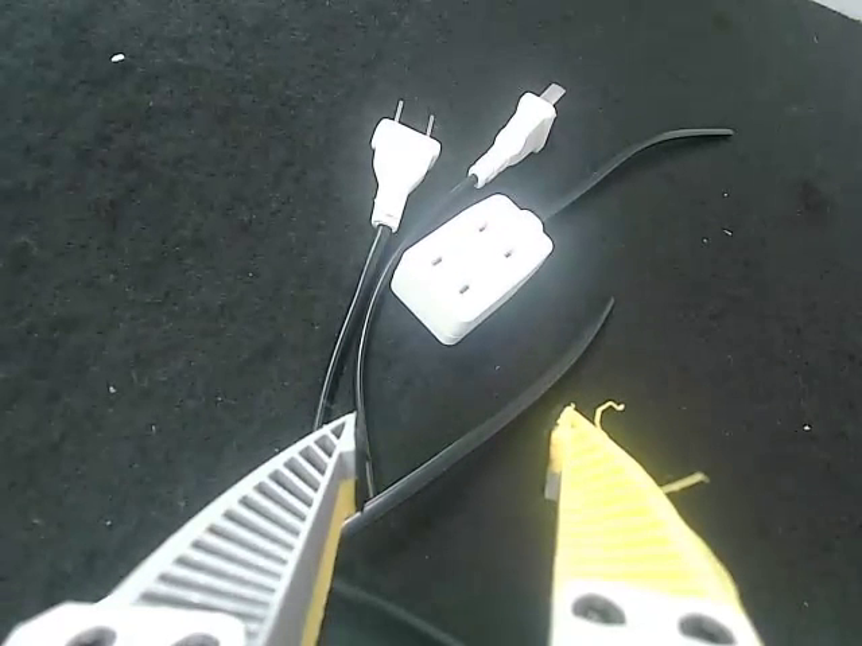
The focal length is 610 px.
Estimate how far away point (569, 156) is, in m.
0.243
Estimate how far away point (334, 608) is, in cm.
15.7
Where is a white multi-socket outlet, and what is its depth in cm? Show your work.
Position in the image: (472, 263)
Opposite edges: (441, 226), (505, 301)
Size in the image = √((505 − 441)² + (301 − 226)²) = 99 px
Physical size ≈ 3.0 cm
Depth = focal length × physical size / size in the image = 610 × 3.0 / 99 = 18.5 cm
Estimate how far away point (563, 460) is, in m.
0.111
